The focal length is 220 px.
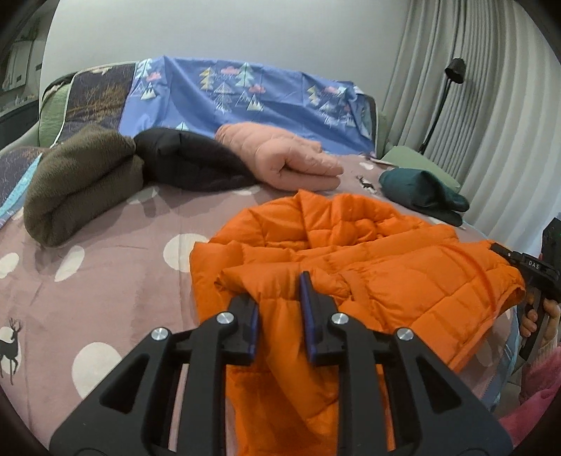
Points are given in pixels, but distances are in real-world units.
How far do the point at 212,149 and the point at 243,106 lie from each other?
785 millimetres

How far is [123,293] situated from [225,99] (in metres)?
1.04

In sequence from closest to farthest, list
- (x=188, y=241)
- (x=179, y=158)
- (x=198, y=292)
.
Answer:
(x=198, y=292), (x=188, y=241), (x=179, y=158)

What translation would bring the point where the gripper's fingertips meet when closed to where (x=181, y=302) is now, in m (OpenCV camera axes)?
(-0.103, 0.047, 0.068)

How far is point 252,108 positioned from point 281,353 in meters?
1.13

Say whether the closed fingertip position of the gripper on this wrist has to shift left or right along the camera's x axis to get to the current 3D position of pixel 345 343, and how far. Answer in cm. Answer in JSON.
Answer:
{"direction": "right", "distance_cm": 2.3}

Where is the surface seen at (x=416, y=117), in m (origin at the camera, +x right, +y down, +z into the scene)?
(0.970, -0.760, 1.167)

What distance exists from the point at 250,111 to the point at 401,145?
3.676 feet

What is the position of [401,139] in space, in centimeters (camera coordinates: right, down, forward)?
(91.6, -63.7, 133.6)

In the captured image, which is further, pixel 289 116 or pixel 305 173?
pixel 289 116

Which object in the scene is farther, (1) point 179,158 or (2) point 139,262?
(1) point 179,158

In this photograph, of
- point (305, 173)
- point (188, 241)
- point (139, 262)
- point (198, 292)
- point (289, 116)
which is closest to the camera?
point (198, 292)

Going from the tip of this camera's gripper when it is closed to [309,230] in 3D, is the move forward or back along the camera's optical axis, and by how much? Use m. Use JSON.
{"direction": "forward", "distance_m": 0.148}

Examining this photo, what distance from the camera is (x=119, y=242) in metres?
0.24

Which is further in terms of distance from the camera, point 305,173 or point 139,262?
point 305,173

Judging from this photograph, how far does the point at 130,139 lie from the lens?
0.902ft

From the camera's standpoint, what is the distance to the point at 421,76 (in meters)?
1.01

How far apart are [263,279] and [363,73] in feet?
5.65

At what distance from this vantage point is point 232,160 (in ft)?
1.27

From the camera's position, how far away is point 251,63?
3.031 feet

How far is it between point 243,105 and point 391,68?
1.30m

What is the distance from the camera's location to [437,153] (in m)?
1.06

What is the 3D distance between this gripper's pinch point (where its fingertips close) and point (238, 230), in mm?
128

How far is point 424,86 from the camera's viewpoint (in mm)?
1021

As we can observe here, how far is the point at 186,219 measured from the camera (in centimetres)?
30.6

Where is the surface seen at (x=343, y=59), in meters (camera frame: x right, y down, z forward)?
(0.443, -1.150, 1.122)

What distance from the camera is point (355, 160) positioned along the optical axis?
2.989 feet
